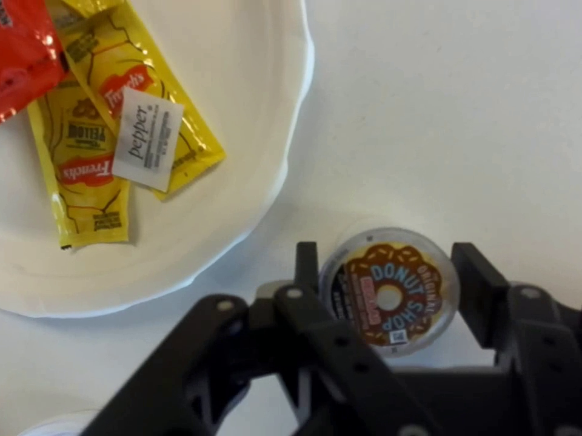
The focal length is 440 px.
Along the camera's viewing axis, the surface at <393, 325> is 16 centimetres out.
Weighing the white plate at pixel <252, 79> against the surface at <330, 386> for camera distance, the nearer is the surface at <330, 386>.
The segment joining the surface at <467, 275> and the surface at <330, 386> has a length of 8 centimetres.
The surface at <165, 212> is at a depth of 19 centimetres.
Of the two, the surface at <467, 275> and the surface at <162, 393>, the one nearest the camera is the surface at <162, 393>.
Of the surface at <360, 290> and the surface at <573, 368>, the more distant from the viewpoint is the surface at <360, 290>.
